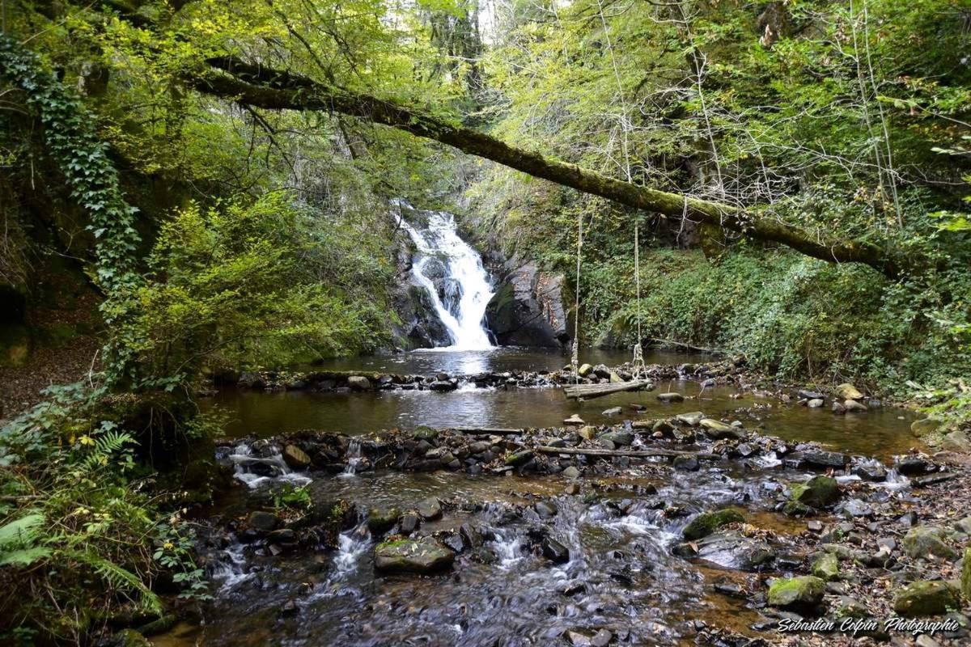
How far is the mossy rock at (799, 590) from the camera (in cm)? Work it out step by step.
Edges: (766, 593), (825, 591)
True size ~ 40.3 cm
Apparent size = sqrt((825 - 766)**2 + (593 - 591)**2) = 59 px
Focal length ~ 480 px
Depth = focal length * true size / apparent size = 480 * 40.3 / 59 = 327.9 cm
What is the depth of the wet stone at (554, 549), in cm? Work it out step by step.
Edges: (540, 542), (569, 560)
True size ~ 30.8 cm
Apparent size = sqrt((569 - 540)**2 + (560 - 542)**2) = 34 px
Depth = focal length * true size / apparent size = 480 * 30.8 / 34 = 434.8 cm
